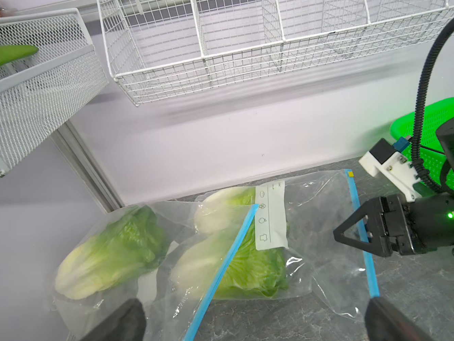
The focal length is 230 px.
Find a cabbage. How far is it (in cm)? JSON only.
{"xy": [122, 253], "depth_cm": 37.8}
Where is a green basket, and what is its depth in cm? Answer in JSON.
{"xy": [443, 110], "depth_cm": 53.3}
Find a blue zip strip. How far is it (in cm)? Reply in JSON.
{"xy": [239, 236], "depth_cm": 33.1}
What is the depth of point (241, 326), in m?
0.345
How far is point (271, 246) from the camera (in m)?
0.327
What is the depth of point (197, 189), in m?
0.645
